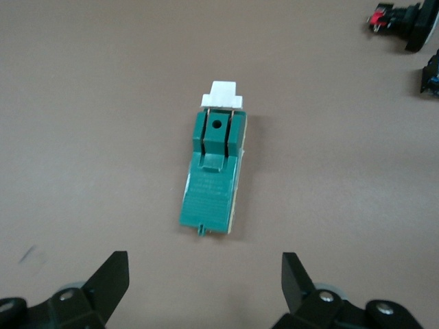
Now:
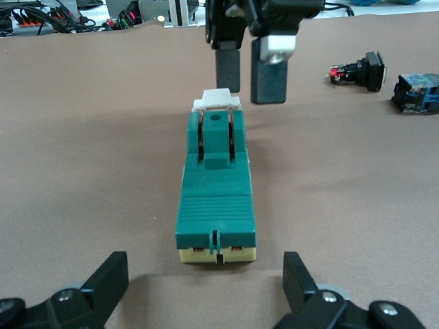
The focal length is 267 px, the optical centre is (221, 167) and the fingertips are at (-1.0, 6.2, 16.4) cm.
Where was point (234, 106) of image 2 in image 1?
[235, 108]
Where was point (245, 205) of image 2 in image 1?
[224, 209]
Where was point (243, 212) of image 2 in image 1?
[222, 215]
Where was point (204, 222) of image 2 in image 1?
[196, 217]
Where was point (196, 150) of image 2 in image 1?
[199, 150]
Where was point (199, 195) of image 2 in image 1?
[196, 194]
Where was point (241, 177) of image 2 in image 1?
[228, 183]
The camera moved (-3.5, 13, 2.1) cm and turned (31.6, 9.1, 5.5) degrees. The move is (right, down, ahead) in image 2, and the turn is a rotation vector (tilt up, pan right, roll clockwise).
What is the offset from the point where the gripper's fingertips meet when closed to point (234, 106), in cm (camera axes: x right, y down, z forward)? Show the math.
Same point in image 1: (235, 108)
Lens distortion: small
Without the rotation = (235, 108) rotated by (-31.6, -9.1, -5.5) degrees = (193, 261)
Parallax in y = 261 − 106 = 155 px
Pixels from centre = 261 − 167 = 94 px
Depth = (focal length × move down − pixels from centre × move ahead) / parallax = (267 × 13 − 94 × 2.1) / 155 = (3471 − 197.4) / 155 = 3273.6 / 155 = 21.1 cm
Right of the camera = (x − centre x) × depth / focal length = (234 − 221) × 21.1 / 267 = 1.0 cm
Down from the camera = (y − centre y) × depth / focal length = (106 − 167) × 21.1 / 267 = -4.8 cm
From the fingertips = (right, down, depth) − fingertips = (1.0, -4.8, 21.1) − (-1.0, 6.2, 16.4) = (2.0, -11.0, 4.7) cm
Between the fingers? no
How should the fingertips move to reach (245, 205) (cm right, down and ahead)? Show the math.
Same point in image 1: (224, 209)
Lens distortion: small
Without the rotation = (224, 209) rotated by (-31.6, -9.1, -5.5) degrees = (189, 399)
Parallax in y = 399 − 205 = 194 px
Pixels from centre = 399 − 167 = 232 px
Depth = (focal length × move down − pixels from centre × move ahead) / parallax = (267 × 13 − 232 × 2.1) / 194 = (3471 − 487.2) / 194 = 2983.8 / 194 = 15.4 cm
Right of the camera = (x − centre x) × depth / focal length = (245 − 221) × 15.4 / 267 = 1.4 cm
Down from the camera = (y − centre y) × depth / focal length = (205 − 167) × 15.4 / 267 = 2.2 cm
From the fingertips = (right, down, depth) − fingertips = (1.4, 2.2, 15.4) − (-1.0, 6.2, 16.4) = (2.4, -4.0, -1.0) cm
Between the fingers? no
